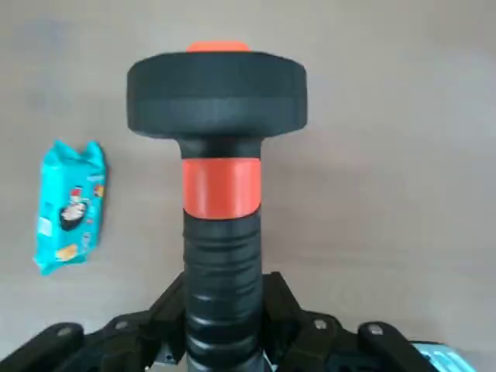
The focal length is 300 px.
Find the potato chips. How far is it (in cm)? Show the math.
Pixel: (67, 204)
Edges: (66, 265), (76, 149)
Span in pixels = √((76 − 66)² + (265 − 149)²) = 116 px
True span ≈ 11.5 cm
Depth = focal length × true span ÷ span in pixels = 300 × 11.5 ÷ 116 = 29.7 cm
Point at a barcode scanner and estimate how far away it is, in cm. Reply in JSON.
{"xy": [219, 194], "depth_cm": 9.2}
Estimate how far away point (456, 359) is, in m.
0.374
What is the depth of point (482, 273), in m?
0.375
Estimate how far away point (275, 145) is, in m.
0.321
